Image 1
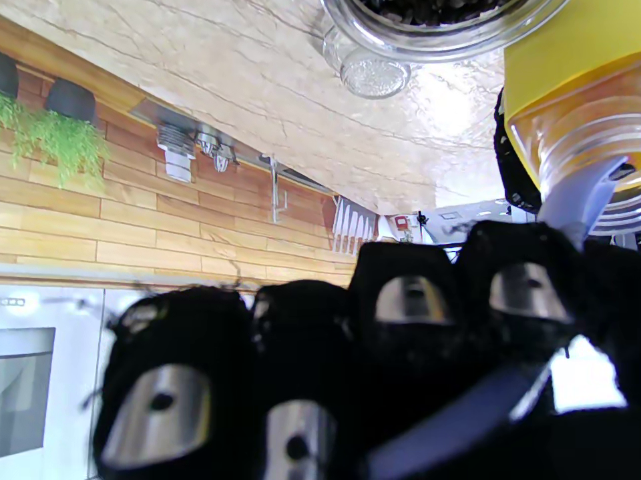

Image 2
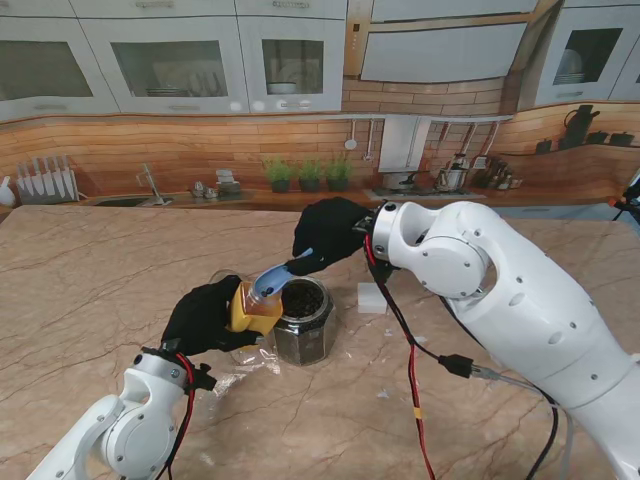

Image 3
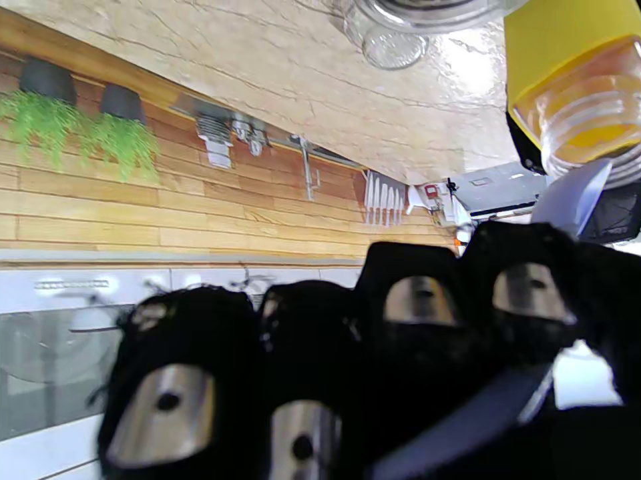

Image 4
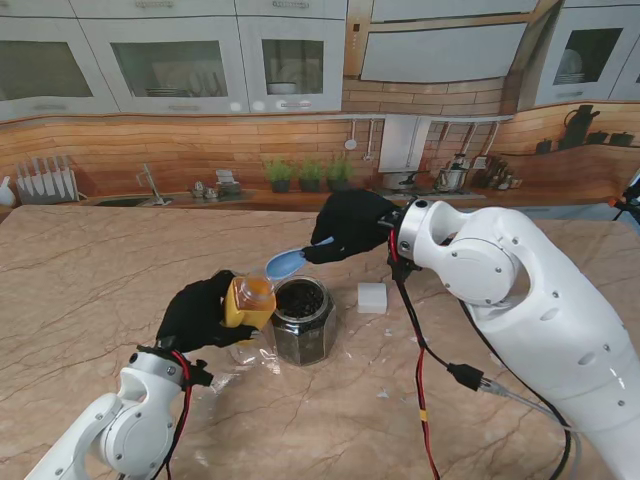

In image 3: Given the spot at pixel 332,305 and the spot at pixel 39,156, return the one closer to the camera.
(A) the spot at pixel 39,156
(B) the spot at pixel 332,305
(B) the spot at pixel 332,305
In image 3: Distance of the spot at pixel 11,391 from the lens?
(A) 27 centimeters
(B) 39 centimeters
(B) 39 centimeters
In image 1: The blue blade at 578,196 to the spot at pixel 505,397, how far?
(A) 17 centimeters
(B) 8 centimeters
(B) 8 centimeters
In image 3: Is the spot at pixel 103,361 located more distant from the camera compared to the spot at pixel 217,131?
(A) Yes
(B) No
(B) No
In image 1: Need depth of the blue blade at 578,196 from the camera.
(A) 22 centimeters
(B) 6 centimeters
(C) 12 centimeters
(C) 12 centimeters
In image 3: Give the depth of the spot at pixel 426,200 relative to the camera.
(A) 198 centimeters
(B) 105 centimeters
(B) 105 centimeters
